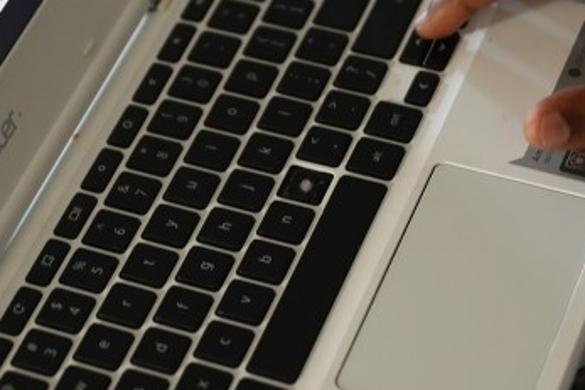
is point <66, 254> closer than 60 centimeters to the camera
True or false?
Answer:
False.
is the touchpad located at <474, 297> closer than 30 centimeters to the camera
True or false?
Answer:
False.
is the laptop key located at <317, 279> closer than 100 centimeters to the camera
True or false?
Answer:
True.
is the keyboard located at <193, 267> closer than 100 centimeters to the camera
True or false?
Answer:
True.
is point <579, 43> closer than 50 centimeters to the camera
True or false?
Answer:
False.
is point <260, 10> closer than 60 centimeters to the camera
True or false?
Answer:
False.
